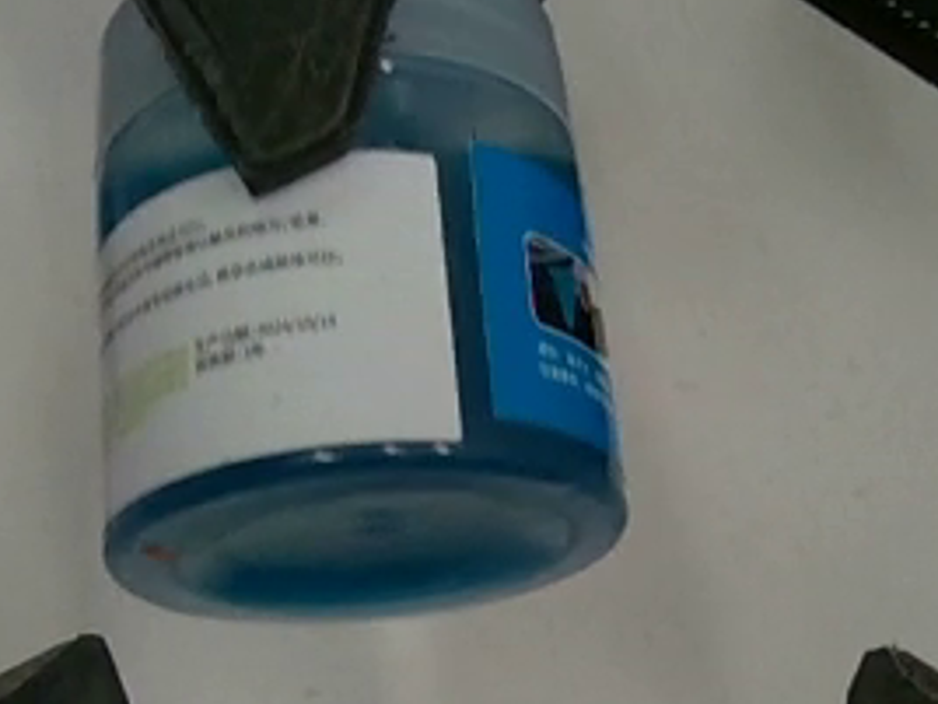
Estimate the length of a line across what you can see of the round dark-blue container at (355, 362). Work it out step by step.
Real span ≈ 5.7 cm
Opposite edges: (101, 310), (588, 252)
Apparent span = √((588 − 101)² + (310 − 252)²) = 490 px
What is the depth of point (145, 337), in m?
0.15
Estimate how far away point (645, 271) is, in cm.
40.7
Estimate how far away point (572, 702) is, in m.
0.35
